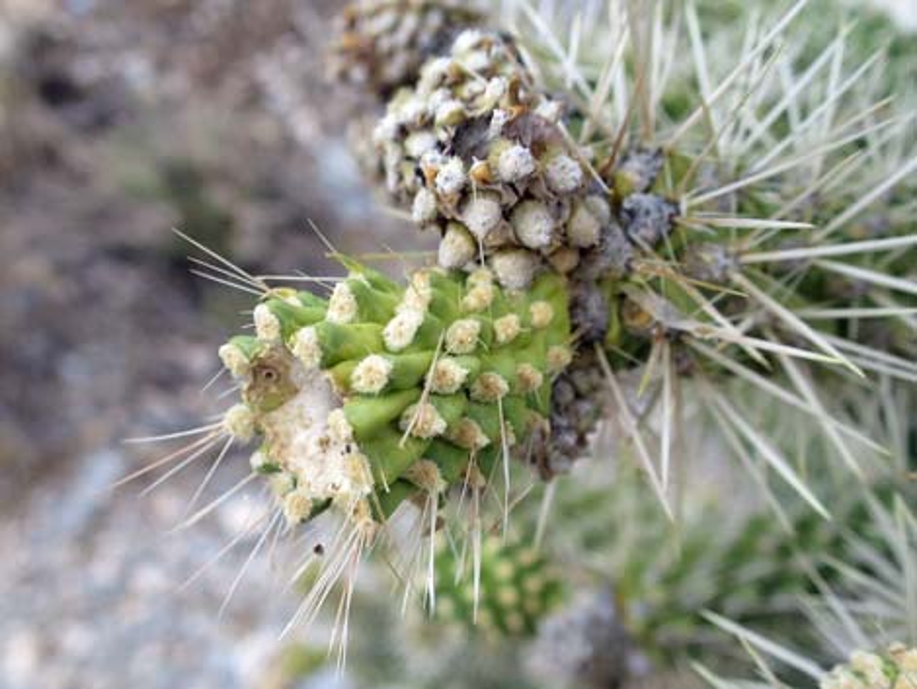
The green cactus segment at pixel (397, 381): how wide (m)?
0.023 meters.

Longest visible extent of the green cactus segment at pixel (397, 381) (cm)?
3.3 centimeters.

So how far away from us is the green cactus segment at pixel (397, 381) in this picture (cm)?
13.0 centimeters.

